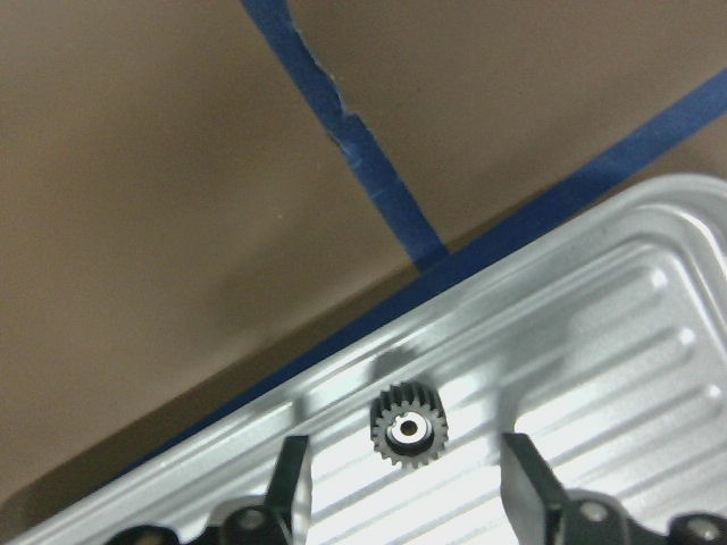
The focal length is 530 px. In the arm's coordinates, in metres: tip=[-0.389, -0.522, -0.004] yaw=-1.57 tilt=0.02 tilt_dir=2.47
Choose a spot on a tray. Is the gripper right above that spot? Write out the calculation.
Tray: at (612, 340)
Going straight down, the gripper lands at: (404, 462)
Offset right in the picture ≈ 0.059 m
Offset up in the picture ≈ 0.038 m
Picture right, in the arm's axes = (cos(yaw), sin(yaw)) = (cos(-1.57), sin(-1.57)) = (0.001, -1.000)
Picture up, in the arm's axes = (-sin(yaw), cos(yaw)) = (1.000, 0.001)
Move = offset right × picture right + offset up × picture up = 0.059 × (0.001, -1.000) + 0.038 × (1.000, 0.001) = (0.038, -0.059) m
Target = tip + move = (-0.389, -0.522) + (0.038, -0.059) = (-0.351, -0.581) m
Distance to move = √(0.038² + (-0.059)²) = 0.070 m
Lined up (within 0.02 m)? 0.070 ≥ 0.02, so no
